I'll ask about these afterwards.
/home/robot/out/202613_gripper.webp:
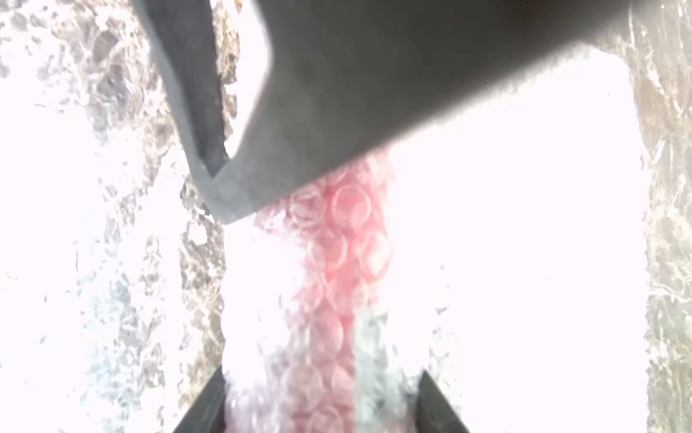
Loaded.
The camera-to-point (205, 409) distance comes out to 0.071 m.
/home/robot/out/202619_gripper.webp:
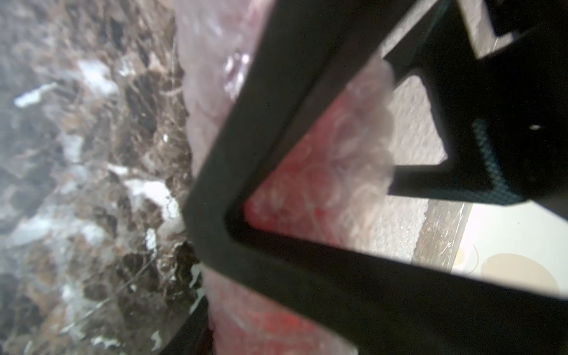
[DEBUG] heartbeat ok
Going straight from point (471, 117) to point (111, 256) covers 0.131 m.
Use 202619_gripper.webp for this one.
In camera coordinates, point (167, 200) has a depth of 0.074 m.
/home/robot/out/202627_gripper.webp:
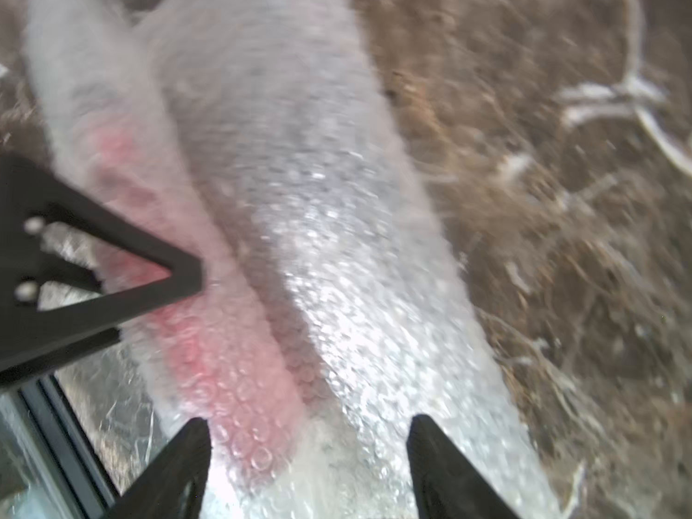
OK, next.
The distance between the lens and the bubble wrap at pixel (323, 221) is 0.169 m.
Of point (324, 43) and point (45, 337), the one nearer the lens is point (45, 337).
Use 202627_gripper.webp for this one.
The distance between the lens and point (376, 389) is 0.174 m.
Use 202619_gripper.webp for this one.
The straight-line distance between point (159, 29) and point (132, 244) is 0.068 m.
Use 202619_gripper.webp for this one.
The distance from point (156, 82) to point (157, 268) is 0.064 m.
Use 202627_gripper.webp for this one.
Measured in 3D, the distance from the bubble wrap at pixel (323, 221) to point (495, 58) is 0.103 m.
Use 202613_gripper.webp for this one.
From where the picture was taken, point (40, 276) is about 0.087 m away.
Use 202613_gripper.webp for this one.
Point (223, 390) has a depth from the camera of 0.077 m.
